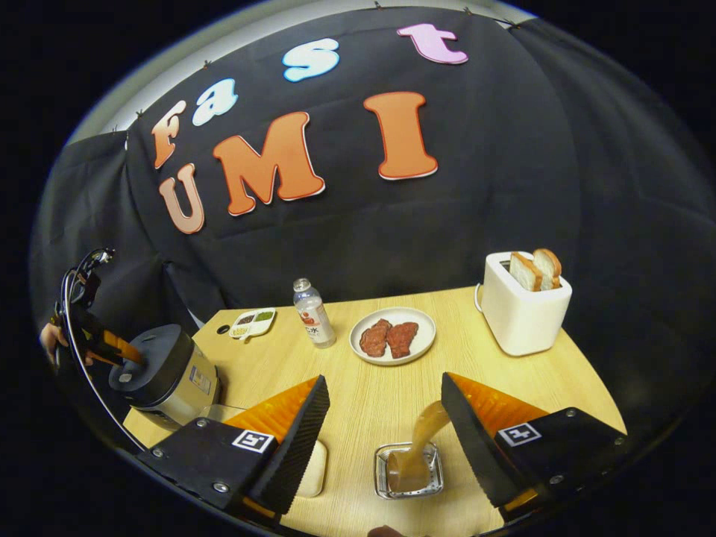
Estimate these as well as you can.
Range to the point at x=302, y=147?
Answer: 610 millimetres
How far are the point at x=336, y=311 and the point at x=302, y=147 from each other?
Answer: 575 millimetres
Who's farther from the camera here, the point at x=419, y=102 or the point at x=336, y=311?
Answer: the point at x=336, y=311
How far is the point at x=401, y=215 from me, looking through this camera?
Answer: 661 millimetres
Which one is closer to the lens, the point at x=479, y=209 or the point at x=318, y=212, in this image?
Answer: the point at x=479, y=209
